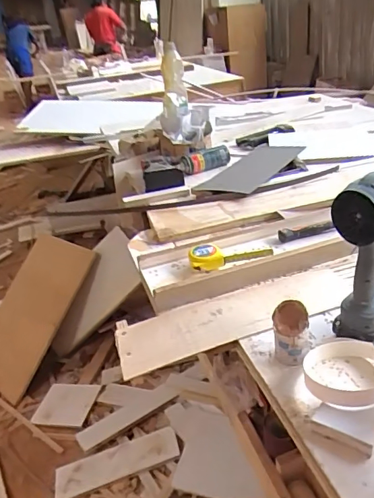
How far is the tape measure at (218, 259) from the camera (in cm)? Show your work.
Edges: (190, 266), (272, 248)
True size ~ 17.0 cm
Size in the image = sqrt((272 - 190)**2 + (266 - 248)**2) = 84 px
Focal length ~ 450 px
Distance = focal length * true size / size in the image = 450 * 17.0 / 84 = 91.1 cm
